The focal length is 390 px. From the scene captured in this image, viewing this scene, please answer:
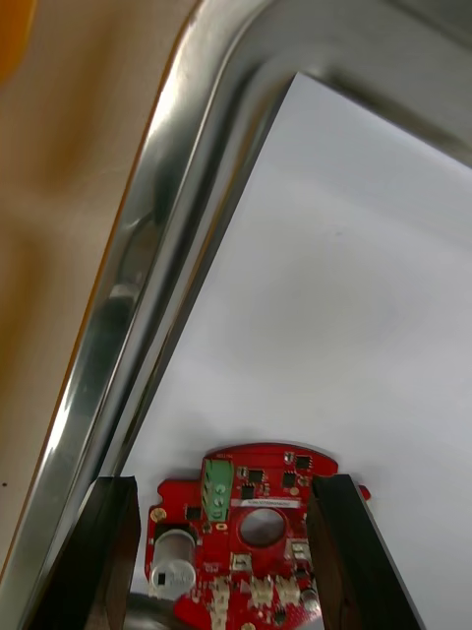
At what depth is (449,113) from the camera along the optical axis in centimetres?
11.1

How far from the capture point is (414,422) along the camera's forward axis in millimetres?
152

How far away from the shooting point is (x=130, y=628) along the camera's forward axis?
165 millimetres

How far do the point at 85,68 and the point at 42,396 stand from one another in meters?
0.109

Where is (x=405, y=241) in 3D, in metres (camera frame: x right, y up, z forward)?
(0.060, 0.021, 0.128)

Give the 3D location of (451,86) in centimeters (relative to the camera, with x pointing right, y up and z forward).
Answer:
(6.0, 5.9, 10.2)

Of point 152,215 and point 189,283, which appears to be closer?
point 152,215

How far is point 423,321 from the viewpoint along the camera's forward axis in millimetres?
138

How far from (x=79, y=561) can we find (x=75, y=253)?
86mm

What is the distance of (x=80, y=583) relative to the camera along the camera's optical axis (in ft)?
0.232

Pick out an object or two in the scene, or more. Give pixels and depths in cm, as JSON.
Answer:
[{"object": "circuit board", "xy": [246, 522], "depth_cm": 15.5}]

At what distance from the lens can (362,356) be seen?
140mm

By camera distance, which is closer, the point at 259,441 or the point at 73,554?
the point at 73,554

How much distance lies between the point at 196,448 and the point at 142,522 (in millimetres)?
41

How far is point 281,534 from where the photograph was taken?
158 mm

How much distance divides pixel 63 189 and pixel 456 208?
0.126 meters

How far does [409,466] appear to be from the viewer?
0.520 ft

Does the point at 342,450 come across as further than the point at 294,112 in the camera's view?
Yes
